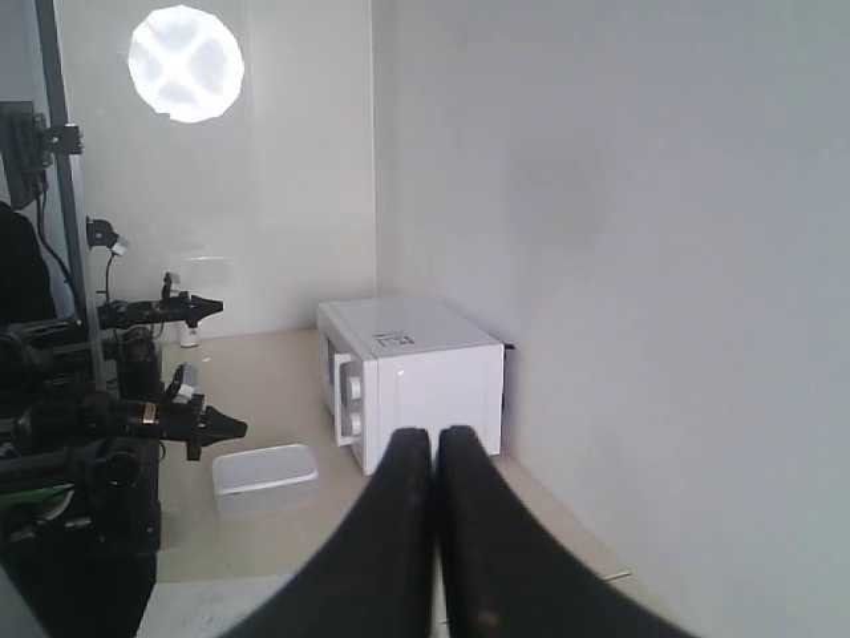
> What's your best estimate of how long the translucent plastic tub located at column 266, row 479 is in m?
Taking its longest dimension, the translucent plastic tub located at column 266, row 479 measures about 0.18 metres.
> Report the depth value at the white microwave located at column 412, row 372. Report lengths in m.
The scene depth at the white microwave located at column 412, row 372 is 1.24 metres.
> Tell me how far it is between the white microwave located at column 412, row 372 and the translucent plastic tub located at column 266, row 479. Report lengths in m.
The segment joining the white microwave located at column 412, row 372 and the translucent plastic tub located at column 266, row 479 has a length of 0.32 metres.
